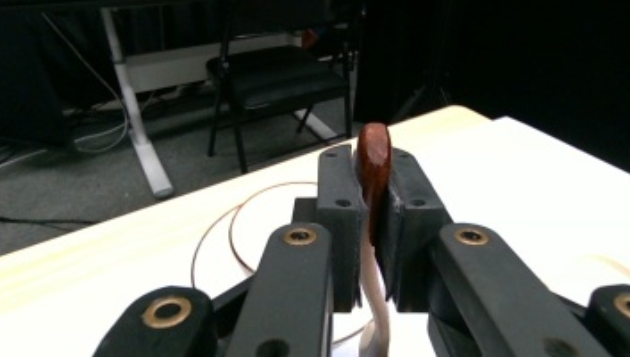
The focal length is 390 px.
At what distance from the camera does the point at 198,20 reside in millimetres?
1733

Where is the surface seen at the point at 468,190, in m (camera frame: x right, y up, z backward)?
(0.193, -0.015, -0.475)

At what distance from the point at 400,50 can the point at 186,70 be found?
2.774ft

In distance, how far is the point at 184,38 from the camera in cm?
173.8

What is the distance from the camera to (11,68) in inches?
52.66

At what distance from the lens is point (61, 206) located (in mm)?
1344

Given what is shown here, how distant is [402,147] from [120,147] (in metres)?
1.407

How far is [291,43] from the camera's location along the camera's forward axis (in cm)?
170.0

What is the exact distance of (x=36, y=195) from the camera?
4.542 ft

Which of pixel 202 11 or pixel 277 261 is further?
pixel 202 11

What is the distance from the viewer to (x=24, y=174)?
58.16 inches

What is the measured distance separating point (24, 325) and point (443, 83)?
1496 millimetres

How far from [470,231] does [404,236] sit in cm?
1.4

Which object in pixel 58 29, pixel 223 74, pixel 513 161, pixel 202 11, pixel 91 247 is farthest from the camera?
pixel 202 11

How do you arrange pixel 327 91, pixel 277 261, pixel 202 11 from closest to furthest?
pixel 277 261, pixel 327 91, pixel 202 11

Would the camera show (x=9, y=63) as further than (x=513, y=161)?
Yes

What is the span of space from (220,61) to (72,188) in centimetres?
76.2

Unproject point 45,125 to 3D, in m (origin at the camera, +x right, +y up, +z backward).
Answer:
(-0.992, 0.195, -1.469)

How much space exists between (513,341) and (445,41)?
152.3 centimetres

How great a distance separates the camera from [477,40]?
4.541ft

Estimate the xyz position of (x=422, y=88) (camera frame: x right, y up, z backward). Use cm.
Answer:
(43.5, 36.5, -154.2)

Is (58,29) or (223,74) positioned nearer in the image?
(223,74)

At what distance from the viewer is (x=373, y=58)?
153.7 centimetres
